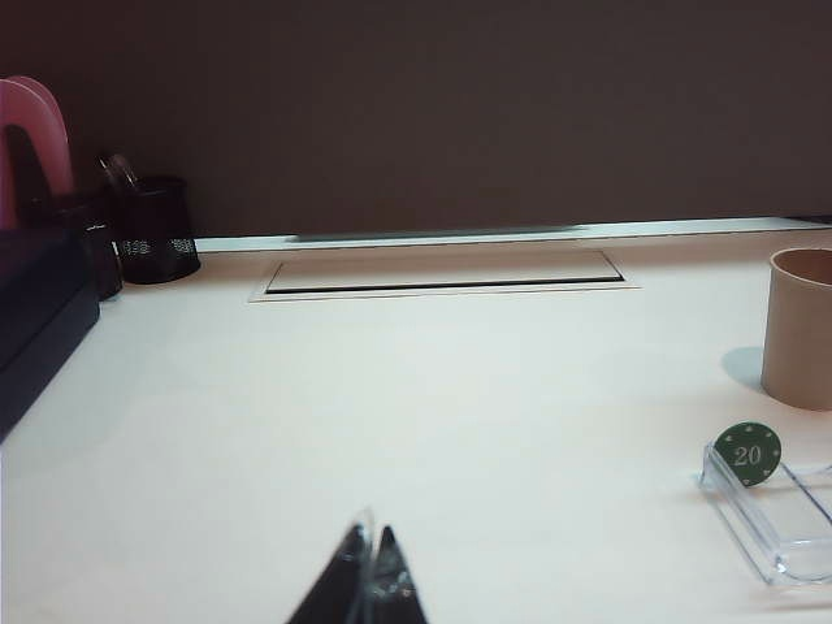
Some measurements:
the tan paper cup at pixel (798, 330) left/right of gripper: Right
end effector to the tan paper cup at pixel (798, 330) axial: 26.4 centimetres
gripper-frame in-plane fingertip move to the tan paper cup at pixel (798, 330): Right by 24.4 centimetres, down by 11.4 centimetres
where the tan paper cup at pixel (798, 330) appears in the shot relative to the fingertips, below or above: Above
